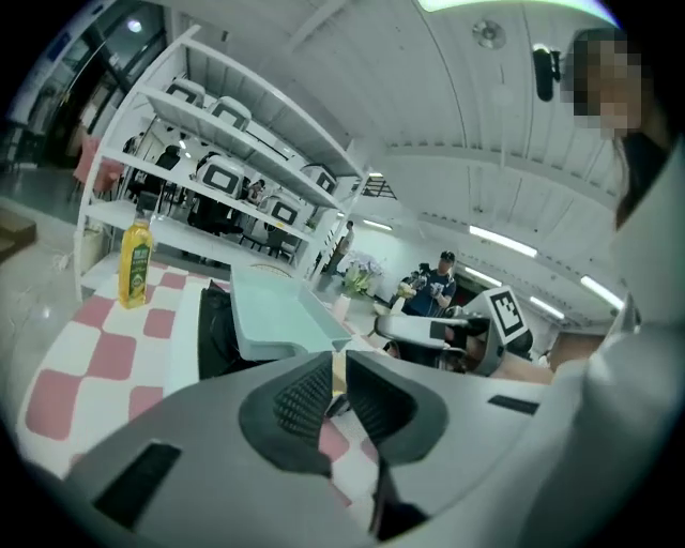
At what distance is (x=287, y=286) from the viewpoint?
1.042 feet

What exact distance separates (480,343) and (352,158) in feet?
7.75

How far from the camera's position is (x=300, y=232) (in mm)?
1313

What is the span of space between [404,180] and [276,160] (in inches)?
101.66

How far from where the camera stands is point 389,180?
2.56m

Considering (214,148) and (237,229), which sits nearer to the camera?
(214,148)

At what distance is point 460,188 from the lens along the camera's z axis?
82.02 inches

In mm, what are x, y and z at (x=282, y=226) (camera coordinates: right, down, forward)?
(-456, -368, 1178)

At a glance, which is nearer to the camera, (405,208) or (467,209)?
(467,209)

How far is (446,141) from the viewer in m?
1.46

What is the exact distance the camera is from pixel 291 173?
109.9 centimetres

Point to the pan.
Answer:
(273, 316)

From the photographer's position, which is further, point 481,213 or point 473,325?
point 481,213

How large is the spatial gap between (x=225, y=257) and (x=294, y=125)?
1223 millimetres

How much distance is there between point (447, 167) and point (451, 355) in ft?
8.99

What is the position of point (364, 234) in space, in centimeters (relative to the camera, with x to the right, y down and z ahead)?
(76.2, -129.8, 523.3)

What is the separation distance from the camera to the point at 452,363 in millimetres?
159

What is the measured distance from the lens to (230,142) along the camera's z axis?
2.815ft
